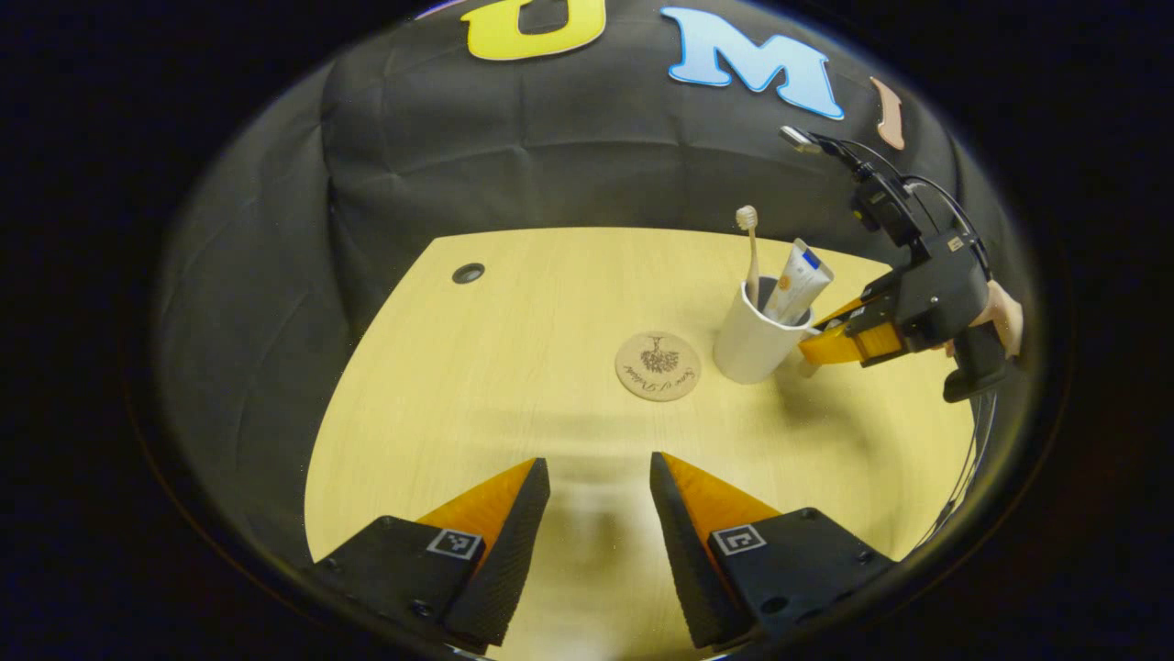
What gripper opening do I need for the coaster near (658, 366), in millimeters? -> 105 millimeters
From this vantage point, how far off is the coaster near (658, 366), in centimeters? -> 34.1 centimeters
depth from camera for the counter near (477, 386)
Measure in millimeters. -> 337 millimeters
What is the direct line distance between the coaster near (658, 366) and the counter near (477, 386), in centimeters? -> 22.2 centimeters
